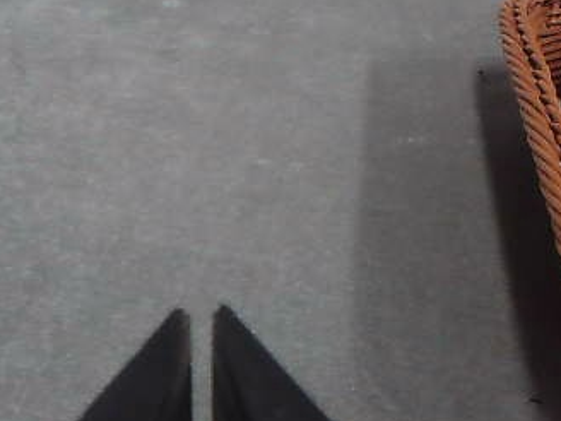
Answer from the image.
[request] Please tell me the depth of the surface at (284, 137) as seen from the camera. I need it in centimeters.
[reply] 39.9 centimeters
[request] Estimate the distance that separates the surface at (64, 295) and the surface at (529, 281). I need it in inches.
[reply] 7.2 inches
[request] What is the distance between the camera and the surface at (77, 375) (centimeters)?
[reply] 26.3 centimeters
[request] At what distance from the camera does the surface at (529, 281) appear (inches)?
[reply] 12.7 inches
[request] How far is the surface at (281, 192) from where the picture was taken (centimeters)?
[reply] 35.9 centimeters
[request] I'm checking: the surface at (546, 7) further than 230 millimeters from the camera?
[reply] yes
